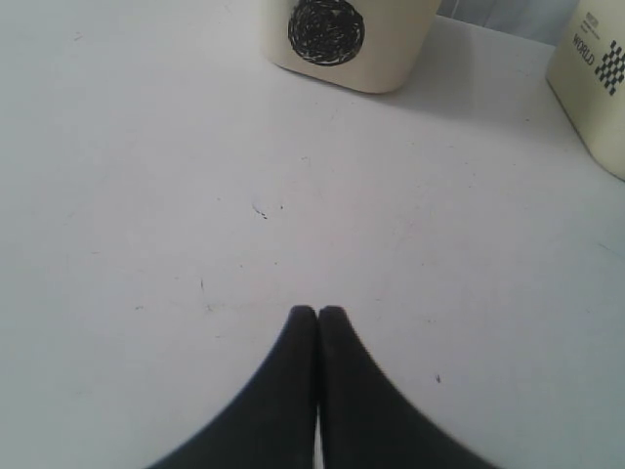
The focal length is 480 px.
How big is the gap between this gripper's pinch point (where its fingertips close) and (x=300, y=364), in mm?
32

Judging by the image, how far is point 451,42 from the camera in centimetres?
52.5

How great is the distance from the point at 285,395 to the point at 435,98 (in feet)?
1.283

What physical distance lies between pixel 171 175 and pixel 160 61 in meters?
0.143

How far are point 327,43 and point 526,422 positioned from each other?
0.286 metres

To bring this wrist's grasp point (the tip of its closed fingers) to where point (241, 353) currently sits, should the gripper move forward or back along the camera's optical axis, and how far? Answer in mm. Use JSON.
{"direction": "forward", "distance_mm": 99}

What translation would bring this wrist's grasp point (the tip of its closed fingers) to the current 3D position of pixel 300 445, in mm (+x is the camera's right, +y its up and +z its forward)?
(-3, 1, -55)

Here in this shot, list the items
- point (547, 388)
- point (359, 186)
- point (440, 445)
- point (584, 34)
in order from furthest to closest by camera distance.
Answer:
1. point (584, 34)
2. point (359, 186)
3. point (547, 388)
4. point (440, 445)

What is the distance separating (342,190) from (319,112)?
92 millimetres

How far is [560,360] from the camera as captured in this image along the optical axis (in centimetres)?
25.2

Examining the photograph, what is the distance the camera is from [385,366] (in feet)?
0.747

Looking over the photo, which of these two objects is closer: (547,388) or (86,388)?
(86,388)

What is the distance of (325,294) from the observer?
0.828 feet

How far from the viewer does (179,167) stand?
0.302m

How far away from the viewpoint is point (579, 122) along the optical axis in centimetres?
41.5

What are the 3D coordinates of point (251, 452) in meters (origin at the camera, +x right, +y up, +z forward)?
(-0.008, -0.030, 0.062)

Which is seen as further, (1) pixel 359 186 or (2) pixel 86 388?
(1) pixel 359 186

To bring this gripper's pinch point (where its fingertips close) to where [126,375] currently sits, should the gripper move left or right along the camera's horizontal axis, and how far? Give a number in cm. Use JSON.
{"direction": "left", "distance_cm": 7.8}

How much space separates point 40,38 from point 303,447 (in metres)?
0.416

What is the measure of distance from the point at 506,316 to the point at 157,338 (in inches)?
7.21

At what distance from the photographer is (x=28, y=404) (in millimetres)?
185

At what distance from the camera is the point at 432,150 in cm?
36.9

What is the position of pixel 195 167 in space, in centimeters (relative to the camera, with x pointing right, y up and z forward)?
(-7.3, 2.9, 30.5)

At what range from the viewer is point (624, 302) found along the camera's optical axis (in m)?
0.292

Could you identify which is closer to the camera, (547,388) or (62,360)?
(62,360)

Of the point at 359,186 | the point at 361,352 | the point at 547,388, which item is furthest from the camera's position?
the point at 359,186

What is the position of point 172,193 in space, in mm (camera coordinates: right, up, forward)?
(-82, 11, 284)
